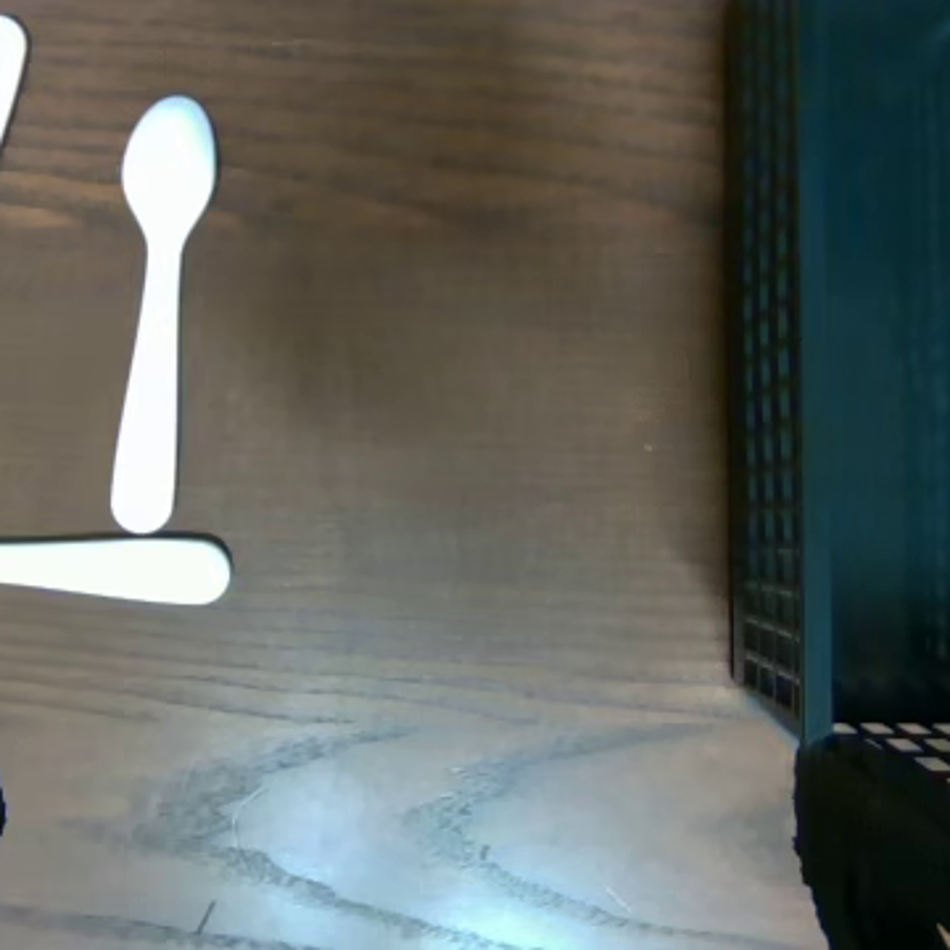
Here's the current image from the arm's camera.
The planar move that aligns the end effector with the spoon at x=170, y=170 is 7.7 centimeters to the left and 3.5 centimeters up.
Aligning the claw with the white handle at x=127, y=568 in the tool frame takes 9.0 centimeters to the left and 9.2 centimeters down.
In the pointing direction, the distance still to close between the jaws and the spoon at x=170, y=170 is 25.9 centimeters.
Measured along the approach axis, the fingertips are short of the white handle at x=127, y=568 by 19.0 centimeters.
